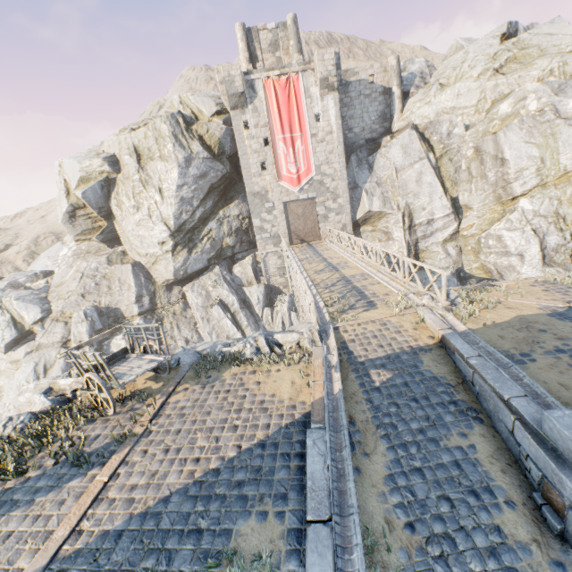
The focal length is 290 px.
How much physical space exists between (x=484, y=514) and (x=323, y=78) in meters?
27.3

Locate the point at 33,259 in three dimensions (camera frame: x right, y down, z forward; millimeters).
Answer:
(-35726, -3731, 40469)

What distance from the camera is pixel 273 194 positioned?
2550cm

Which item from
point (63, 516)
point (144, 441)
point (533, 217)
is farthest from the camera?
point (533, 217)

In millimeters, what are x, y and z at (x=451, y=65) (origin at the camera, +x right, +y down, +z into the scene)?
(14827, -19703, 25578)

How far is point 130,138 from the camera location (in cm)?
2655

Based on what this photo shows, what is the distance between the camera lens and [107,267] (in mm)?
27656

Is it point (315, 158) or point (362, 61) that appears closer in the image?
point (315, 158)

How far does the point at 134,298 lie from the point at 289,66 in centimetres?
2346

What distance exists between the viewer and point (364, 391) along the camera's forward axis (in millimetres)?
7109

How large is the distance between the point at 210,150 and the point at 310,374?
24.6 metres

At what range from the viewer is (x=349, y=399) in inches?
273

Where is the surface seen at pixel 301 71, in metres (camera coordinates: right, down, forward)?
(1.26, -17.24, 23.03)

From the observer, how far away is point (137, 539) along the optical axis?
425cm

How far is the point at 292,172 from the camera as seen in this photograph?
81.6 ft

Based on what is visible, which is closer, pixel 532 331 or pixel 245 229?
pixel 532 331

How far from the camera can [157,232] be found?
995 inches

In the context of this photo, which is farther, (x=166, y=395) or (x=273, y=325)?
(x=273, y=325)

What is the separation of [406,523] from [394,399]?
2.47 m

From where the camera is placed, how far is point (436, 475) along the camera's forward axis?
5.20 metres

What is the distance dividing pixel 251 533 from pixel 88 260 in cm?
3107

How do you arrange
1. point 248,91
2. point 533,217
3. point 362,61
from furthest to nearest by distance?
point 362,61, point 248,91, point 533,217

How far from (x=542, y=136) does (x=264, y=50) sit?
943 inches
